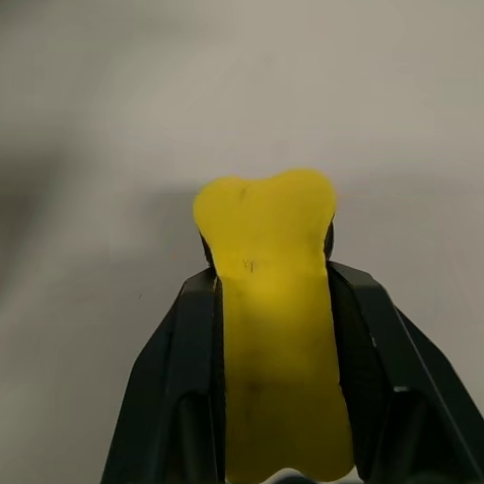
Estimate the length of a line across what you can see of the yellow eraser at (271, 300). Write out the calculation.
Real size ~ 6.2 cm
Edge pixels: (263, 179), (282, 467)
Apparent size = sqrt((282 - 263)**2 + (467 - 179)**2) = 289 px
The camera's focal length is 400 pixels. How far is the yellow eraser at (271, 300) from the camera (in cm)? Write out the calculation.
Depth = focal length * real size / apparent size = 400 * 6.2 / 289 = 8.6 cm
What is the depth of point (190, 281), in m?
0.090
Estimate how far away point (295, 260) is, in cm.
8.9
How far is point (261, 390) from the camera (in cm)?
8.0
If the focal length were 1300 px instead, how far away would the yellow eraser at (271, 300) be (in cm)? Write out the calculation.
Depth = focal length * real size / apparent size = 1300 * 6.2 / 289 = 27.9 cm
